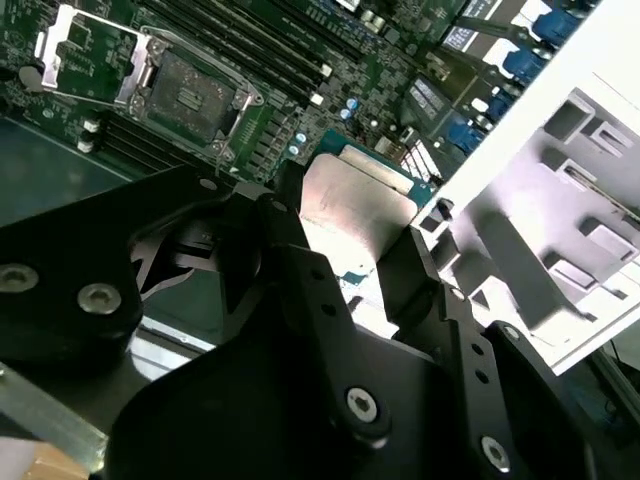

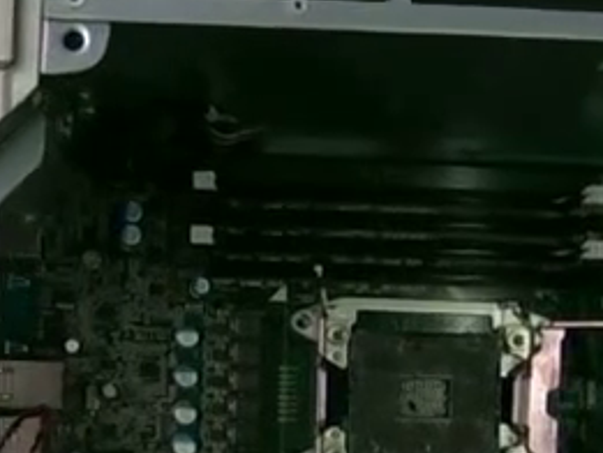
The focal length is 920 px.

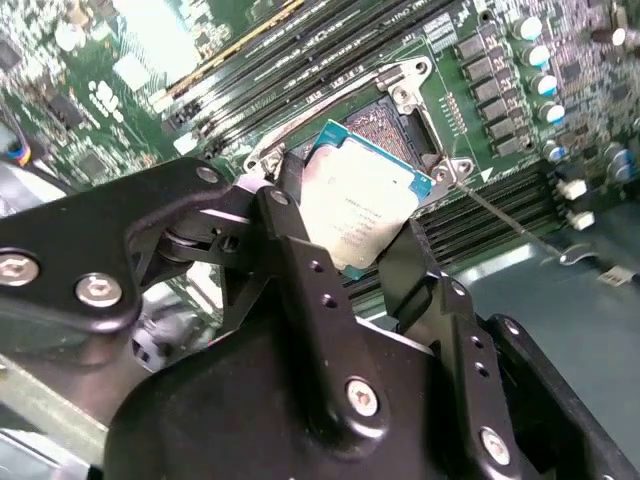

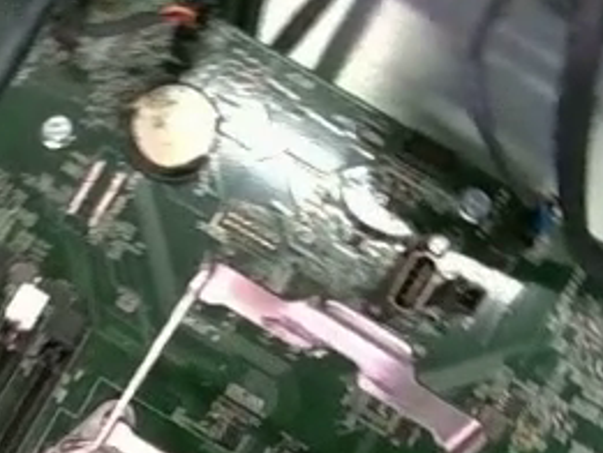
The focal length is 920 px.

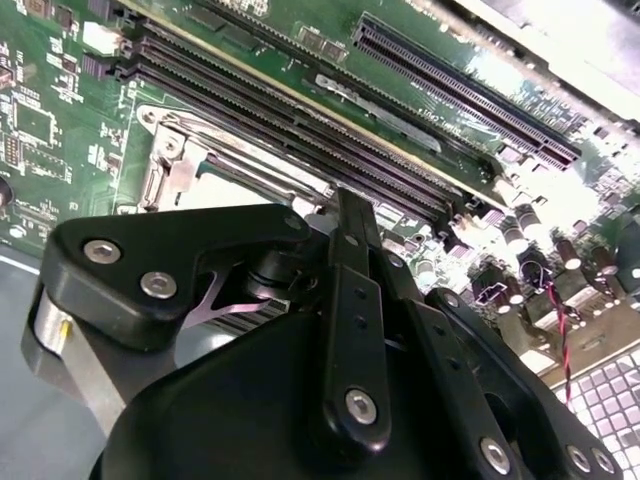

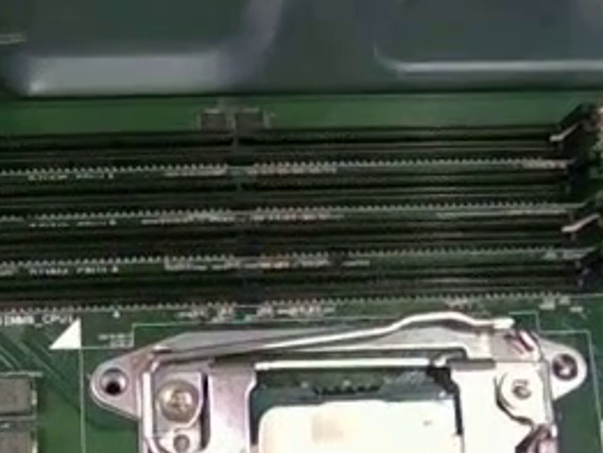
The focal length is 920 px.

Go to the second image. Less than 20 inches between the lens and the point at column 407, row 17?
Yep

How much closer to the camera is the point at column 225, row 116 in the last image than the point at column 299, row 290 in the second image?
6.0 inches

